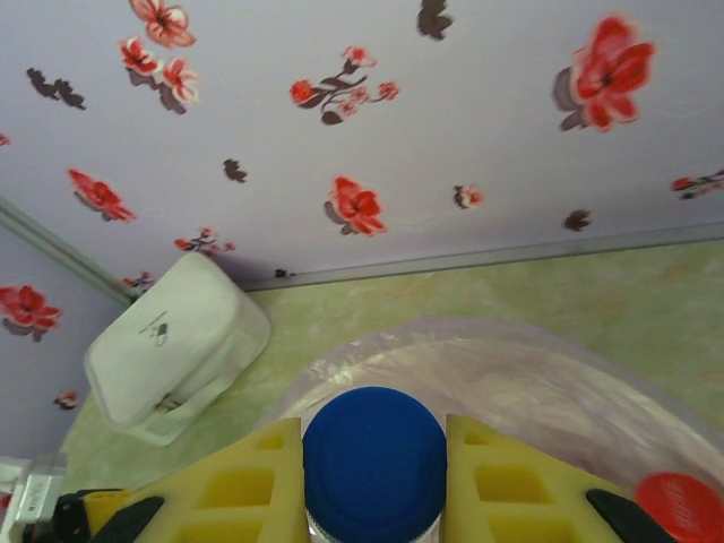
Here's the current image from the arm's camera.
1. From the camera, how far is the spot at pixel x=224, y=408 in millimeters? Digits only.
654
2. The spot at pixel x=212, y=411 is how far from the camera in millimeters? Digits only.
662
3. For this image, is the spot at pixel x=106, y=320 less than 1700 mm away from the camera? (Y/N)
Y
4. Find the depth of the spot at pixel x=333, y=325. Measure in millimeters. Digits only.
664
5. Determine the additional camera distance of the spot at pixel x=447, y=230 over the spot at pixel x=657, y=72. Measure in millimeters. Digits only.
223
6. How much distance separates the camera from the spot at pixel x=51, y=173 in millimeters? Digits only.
679
